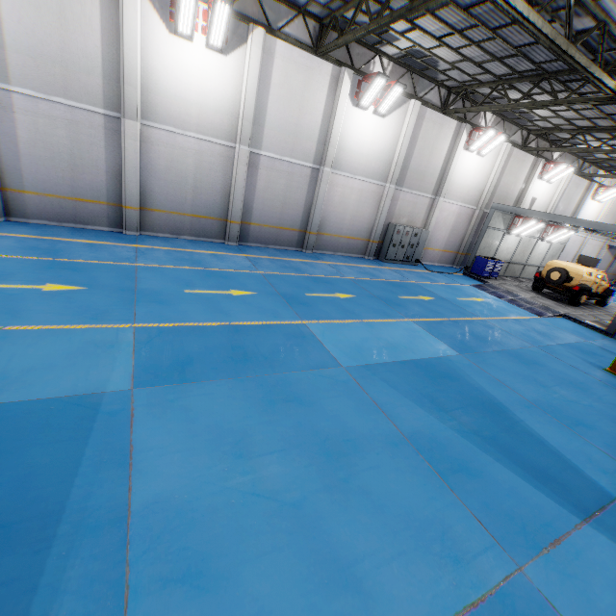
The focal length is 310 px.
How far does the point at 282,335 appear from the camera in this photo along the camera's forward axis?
7438 mm

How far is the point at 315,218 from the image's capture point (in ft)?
50.3

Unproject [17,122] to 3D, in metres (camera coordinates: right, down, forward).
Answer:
(-9.14, -5.84, 9.70)

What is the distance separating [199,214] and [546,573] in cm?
1404

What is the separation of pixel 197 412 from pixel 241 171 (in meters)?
11.1

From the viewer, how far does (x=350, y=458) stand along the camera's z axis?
4.52 meters

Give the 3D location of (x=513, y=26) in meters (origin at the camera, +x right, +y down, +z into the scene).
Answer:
(6.45, -8.83, 9.66)

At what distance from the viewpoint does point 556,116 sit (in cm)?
1608

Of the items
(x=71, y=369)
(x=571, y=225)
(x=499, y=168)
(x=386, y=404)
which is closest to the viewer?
(x=71, y=369)

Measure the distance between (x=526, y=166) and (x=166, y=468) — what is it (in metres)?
26.1

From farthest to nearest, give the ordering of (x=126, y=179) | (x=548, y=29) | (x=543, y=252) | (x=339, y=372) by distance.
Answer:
1. (x=543, y=252)
2. (x=126, y=179)
3. (x=548, y=29)
4. (x=339, y=372)

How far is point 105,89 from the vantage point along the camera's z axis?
33.5 ft

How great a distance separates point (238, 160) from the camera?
12.7 m

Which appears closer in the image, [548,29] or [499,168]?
[548,29]

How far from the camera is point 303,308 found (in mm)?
9219

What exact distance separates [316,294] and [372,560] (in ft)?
26.1

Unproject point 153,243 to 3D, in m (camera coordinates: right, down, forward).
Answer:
(-5.89, -2.44, 11.74)

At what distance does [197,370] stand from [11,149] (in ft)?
35.1

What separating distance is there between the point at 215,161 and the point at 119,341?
30.8 feet

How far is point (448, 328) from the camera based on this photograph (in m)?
10.3

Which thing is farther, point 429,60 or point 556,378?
point 429,60

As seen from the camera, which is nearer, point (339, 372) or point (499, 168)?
point (339, 372)

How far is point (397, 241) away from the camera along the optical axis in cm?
1770
